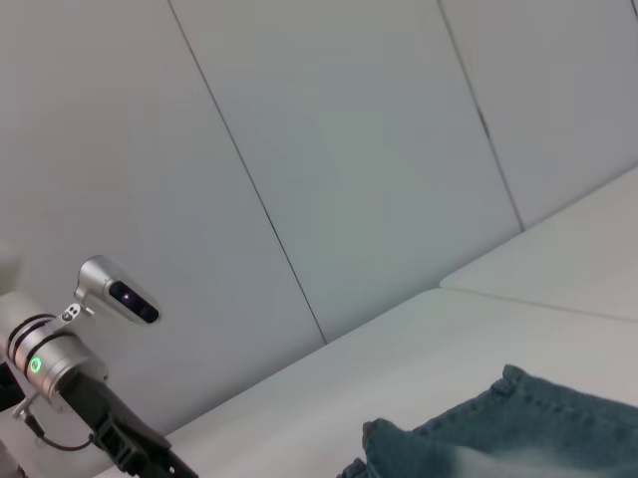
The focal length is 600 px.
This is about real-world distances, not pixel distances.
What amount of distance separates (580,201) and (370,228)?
38.1cm

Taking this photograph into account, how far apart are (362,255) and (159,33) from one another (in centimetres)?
42.5

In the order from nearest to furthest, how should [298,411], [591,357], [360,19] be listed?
[591,357]
[298,411]
[360,19]

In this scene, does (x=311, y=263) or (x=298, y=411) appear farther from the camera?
(x=311, y=263)

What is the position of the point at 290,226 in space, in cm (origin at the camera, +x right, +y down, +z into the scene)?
(-5.1, -2.1, 88.7)

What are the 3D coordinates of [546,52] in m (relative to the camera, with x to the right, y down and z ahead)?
(0.357, -0.305, 0.983)

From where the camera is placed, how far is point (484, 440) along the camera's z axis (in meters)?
0.511

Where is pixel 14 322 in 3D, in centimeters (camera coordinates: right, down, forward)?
(-28.9, 7.6, 56.7)

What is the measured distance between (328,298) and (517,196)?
36.3 centimetres

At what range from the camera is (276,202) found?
2.876ft

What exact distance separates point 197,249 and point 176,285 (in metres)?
0.057

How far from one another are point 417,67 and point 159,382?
597 millimetres

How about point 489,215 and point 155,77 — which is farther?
point 489,215

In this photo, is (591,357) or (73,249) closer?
(591,357)

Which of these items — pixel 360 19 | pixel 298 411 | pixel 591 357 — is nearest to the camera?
pixel 591 357

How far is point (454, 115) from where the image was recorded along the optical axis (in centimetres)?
94.9

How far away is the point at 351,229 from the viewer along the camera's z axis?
36.15 inches

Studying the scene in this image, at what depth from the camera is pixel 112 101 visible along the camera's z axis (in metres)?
0.793

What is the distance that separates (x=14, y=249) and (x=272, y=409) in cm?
38.4

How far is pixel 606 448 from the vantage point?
0.435 metres

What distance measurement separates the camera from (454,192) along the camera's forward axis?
38.05 inches

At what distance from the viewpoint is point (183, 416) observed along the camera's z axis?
856 millimetres

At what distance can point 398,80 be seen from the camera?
2.999 feet
